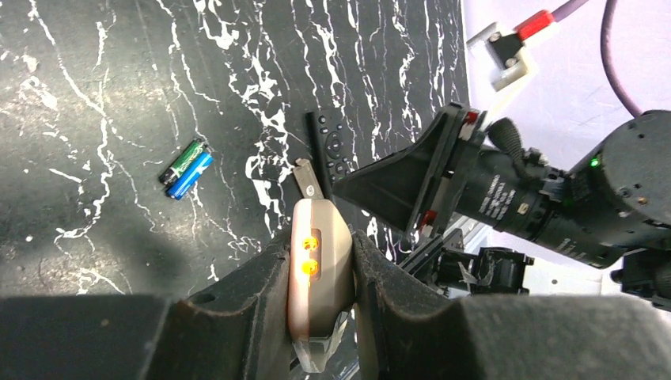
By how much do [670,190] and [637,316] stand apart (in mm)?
178

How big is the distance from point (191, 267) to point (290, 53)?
0.720 feet

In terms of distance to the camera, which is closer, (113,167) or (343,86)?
(113,167)

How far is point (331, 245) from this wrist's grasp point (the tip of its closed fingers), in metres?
0.037

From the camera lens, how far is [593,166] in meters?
0.181

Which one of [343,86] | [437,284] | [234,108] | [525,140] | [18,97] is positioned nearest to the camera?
[18,97]

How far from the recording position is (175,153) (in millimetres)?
258

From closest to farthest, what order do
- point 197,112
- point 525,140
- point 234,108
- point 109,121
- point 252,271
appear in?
point 252,271, point 109,121, point 197,112, point 234,108, point 525,140

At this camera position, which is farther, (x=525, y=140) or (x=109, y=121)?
(x=525, y=140)

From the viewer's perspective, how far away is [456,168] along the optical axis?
236 mm

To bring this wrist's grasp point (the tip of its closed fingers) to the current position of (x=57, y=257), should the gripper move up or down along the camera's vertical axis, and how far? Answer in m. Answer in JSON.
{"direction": "down", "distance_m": 0.022}

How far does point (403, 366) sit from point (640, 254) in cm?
25.4

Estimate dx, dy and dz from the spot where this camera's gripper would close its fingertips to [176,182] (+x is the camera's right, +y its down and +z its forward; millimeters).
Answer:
(-111, -26, 104)

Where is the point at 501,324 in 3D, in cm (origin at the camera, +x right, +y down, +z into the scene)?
(1.6, 1.2, 3.2)

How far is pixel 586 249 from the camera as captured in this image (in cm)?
22.5

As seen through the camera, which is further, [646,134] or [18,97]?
[18,97]

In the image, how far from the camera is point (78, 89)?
0.695 feet

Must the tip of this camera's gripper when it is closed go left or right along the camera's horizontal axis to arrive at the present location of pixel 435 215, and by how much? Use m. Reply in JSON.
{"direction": "right", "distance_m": 0.081}

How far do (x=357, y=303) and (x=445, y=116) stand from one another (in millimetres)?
167

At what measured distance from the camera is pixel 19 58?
0.628 feet

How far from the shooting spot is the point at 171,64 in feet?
0.831

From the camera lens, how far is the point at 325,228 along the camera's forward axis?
4.54 inches

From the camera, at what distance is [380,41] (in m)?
0.449

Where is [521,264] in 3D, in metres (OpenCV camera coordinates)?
(0.274, 0.102, 0.483)

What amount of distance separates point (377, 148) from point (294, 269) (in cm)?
36.0

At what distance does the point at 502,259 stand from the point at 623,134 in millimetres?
370

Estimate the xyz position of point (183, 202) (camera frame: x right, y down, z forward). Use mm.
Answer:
(-113, 7, 264)
